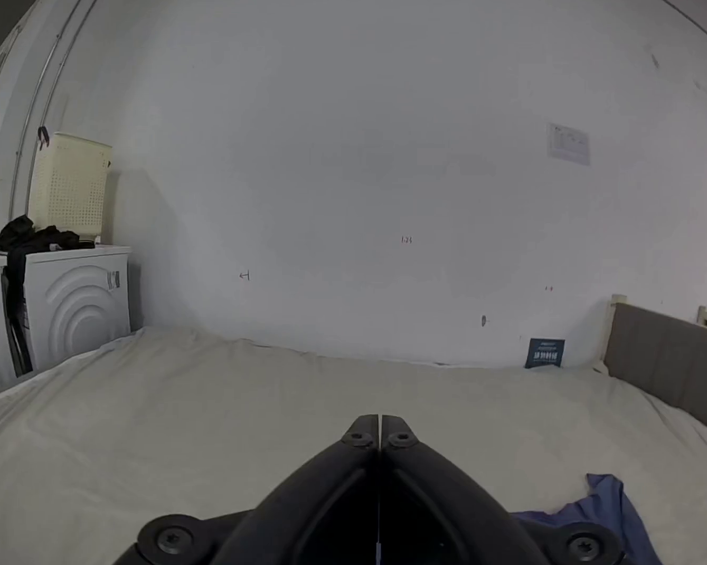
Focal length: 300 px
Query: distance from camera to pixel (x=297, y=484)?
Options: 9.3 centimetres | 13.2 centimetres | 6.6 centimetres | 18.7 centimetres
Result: 6.6 centimetres
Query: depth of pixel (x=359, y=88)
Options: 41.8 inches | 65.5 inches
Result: 41.8 inches
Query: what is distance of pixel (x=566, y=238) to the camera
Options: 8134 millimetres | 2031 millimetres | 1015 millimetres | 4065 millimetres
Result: 1015 millimetres
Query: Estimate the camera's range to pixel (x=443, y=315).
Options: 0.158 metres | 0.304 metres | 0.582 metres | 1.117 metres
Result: 1.117 metres
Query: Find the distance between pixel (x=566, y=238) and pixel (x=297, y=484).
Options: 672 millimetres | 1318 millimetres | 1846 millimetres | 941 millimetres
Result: 1318 millimetres
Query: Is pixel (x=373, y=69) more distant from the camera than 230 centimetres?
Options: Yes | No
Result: No
